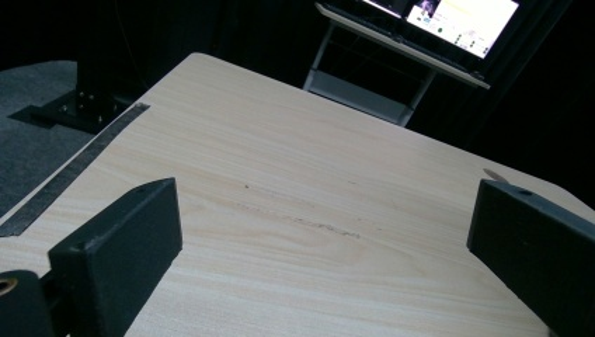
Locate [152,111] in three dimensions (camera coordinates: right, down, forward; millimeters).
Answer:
(-136, -53, 286)

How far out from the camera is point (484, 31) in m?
1.790

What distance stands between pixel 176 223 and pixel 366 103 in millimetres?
1973

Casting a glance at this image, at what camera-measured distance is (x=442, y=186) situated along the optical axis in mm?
405

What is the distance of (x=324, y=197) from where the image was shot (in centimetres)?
27.5

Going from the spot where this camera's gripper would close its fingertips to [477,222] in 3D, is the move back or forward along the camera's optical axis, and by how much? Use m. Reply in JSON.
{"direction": "back", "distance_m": 0.018}

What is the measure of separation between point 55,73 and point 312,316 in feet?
5.970

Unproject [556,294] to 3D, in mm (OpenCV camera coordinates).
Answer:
(62, 30, 72)

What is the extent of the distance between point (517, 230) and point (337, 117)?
1.320 ft

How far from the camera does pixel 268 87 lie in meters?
0.465

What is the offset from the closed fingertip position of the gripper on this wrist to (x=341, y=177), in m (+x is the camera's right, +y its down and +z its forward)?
(0.037, 0.003, 0.204)

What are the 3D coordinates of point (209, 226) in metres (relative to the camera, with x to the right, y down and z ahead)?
(-0.056, 0.038, 0.198)

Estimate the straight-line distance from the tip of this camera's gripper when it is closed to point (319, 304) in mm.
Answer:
101

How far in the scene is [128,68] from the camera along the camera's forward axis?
1294mm

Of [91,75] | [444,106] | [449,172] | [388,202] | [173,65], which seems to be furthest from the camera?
[444,106]

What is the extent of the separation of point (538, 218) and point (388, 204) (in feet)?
0.772

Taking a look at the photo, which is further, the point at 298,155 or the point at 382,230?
the point at 298,155

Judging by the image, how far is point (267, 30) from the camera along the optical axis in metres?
1.999

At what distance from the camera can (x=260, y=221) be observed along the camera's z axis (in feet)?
0.720

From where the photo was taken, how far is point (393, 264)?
0.234 meters

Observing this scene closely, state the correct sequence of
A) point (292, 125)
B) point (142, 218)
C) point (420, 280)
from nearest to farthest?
point (142, 218) < point (420, 280) < point (292, 125)

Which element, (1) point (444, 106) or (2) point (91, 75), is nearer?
(2) point (91, 75)

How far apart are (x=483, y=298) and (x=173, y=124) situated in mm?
304

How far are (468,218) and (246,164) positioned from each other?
0.866ft

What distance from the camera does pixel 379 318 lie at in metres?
0.189

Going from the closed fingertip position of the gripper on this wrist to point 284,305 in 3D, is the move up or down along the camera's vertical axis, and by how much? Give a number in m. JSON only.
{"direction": "down", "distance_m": 0.071}

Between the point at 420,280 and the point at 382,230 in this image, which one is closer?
the point at 420,280
